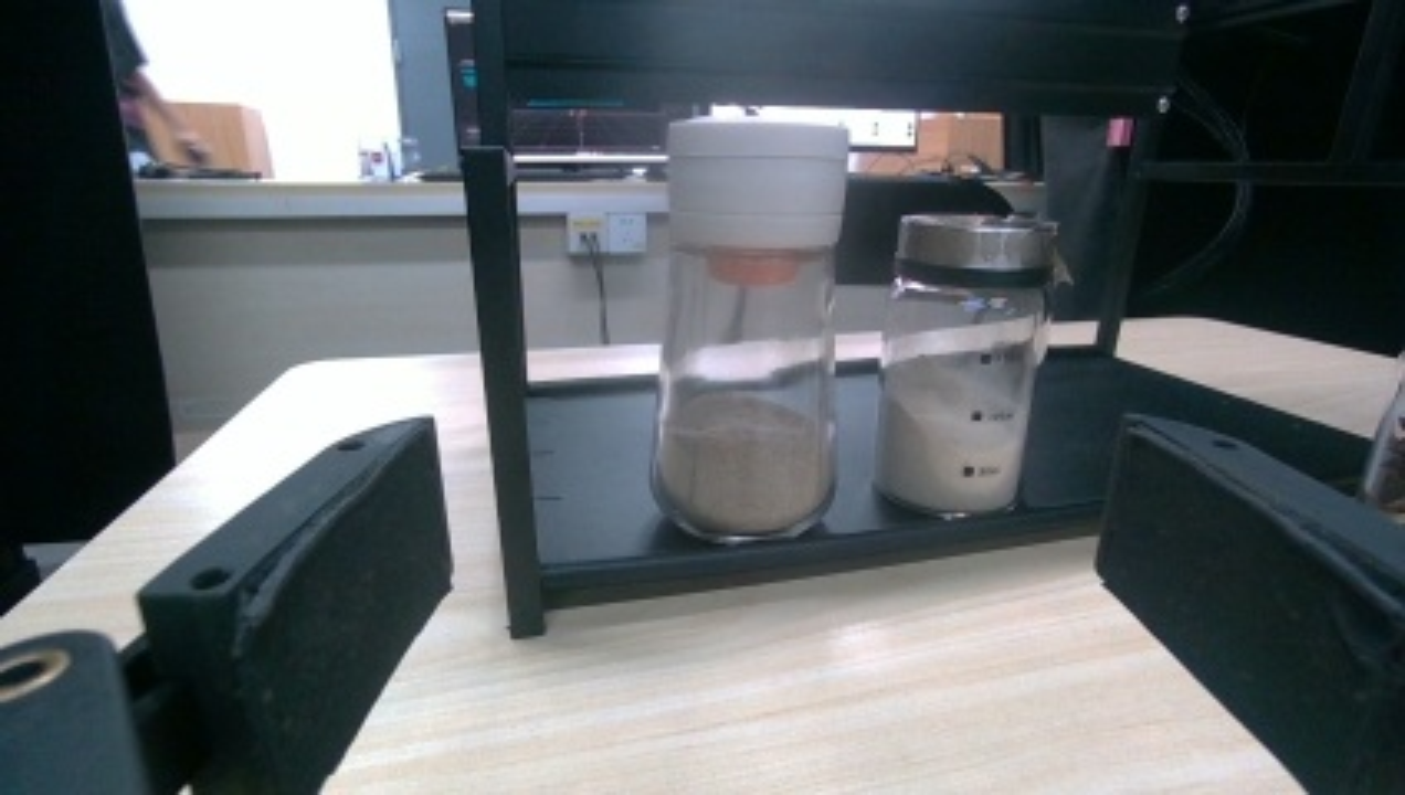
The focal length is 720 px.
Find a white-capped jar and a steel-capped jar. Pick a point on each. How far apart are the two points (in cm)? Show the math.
White-capped jar: pixel (750, 332), depth ≈ 25.6 cm
Steel-capped jar: pixel (965, 362), depth ≈ 29.6 cm
Gap in the image plane ≈ 9.2 cm
Depth gap = 29.6 − 25.6 = 4.0 cm
Straight-line distance = √(gap in the image plane² + depth gap²) = √(9.2² + 4.0²) = 10.0 cm
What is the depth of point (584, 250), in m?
1.73
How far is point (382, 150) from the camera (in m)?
1.66
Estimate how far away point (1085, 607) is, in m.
0.27
